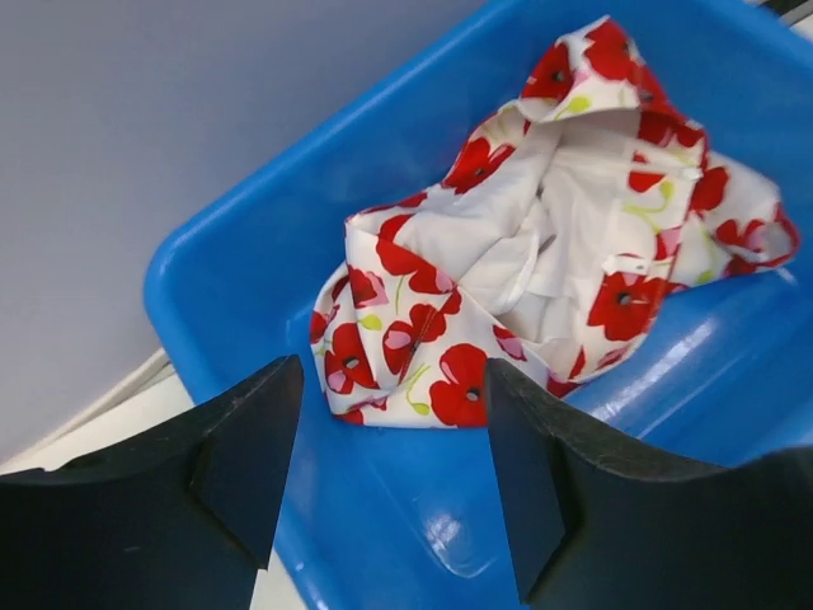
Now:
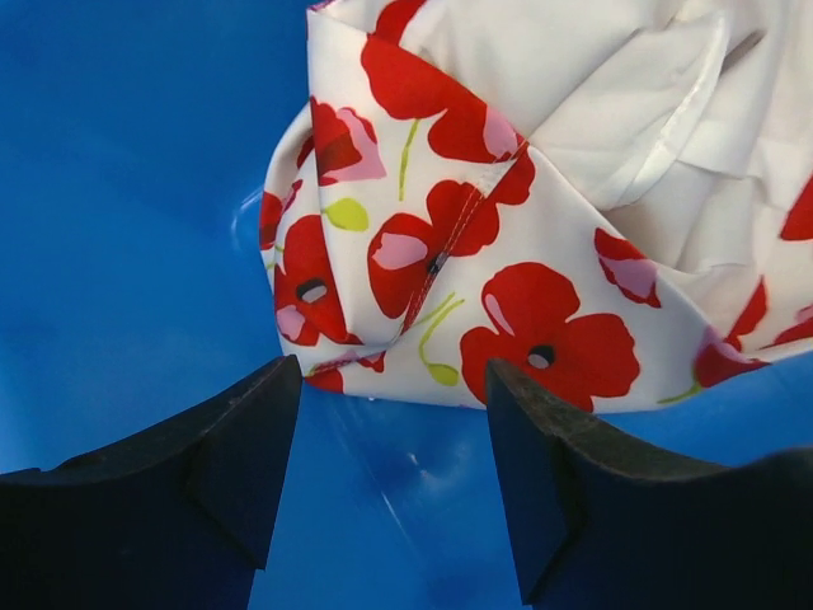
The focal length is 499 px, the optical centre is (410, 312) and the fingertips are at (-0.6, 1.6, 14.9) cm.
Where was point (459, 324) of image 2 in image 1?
[428, 379]
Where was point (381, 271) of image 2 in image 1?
[389, 350]
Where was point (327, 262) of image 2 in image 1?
[360, 346]
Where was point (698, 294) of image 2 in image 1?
[545, 354]
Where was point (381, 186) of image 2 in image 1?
[387, 307]
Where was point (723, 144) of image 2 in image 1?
[545, 283]
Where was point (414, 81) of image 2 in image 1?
[402, 258]
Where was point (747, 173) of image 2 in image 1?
[563, 295]
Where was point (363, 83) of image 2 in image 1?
[377, 259]
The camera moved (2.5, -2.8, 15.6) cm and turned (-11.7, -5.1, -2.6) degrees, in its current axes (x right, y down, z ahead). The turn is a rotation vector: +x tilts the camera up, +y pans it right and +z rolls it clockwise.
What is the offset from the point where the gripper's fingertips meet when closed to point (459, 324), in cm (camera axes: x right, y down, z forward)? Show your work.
Match in image 1: (428, 379)
Lens distortion: small
Corrected for the turn = (428, 379) rotated by (11.7, 5.1, 2.6) degrees = (472, 278)
Shift in y = 278 - 324 = -46 px
Pixels from centre = 278 - 312 = -34 px
Depth = (focal length * move down - pixels from centre * move ahead) / shift = (499 * (-2.8) - (-34) * 15.6) / (-46) = (-1397.2 - (-530.4)) / (-46) = -866.8 / (-46) = 18.8 cm
Right of the camera = (x - centre x) * depth / focal length = (459 - 410) * 18.8 / 499 = 1.8 cm
Down from the camera = (y - centre y) * depth / focal length = (324 - 312) * 18.8 / 499 = 0.5 cm
Offset = (right, down, depth) - fingertips = (1.8, 0.5, 18.8) - (-0.6, 1.6, 14.9) = (2.4, -1.1, 3.9) cm
Between the fingers? no
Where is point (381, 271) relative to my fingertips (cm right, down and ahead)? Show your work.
Match in image 1: (389, 350)
Lens distortion: small
Corrected for the turn = (389, 350) rotated by (11.7, 5.1, 2.6) degrees = (434, 248)
Shift in x = 434 - 381 = 53 px
Pixels from centre = 434 - 410 = 24 px
Depth = (focal length * move right - pixels from centre * move ahead) / shift = (499 * 2.5 - 24 * 15.6) / 53 = (1247.5 - 374.4) / 53 = 873.1 / 53 = 16.5 cm
Right of the camera = (x - centre x) * depth / focal length = (381 - 410) * 16.5 / 499 = -1.0 cm
Down from the camera = (y - centre y) * depth / focal length = (271 - 312) * 16.5 / 499 = -1.4 cm
Offset = (right, down, depth) - fingertips = (-1.0, -1.4, 16.5) - (-0.6, 1.6, 14.9) = (-0.4, -3.0, 1.6) cm
Between the fingers? no
